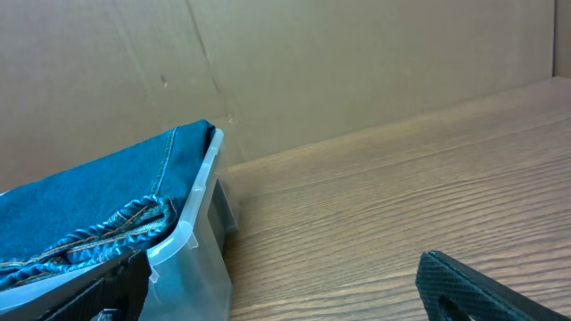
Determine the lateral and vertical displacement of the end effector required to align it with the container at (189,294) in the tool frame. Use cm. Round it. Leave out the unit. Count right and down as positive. -8, 14
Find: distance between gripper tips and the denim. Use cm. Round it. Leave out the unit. 30
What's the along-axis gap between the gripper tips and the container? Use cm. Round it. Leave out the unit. 10
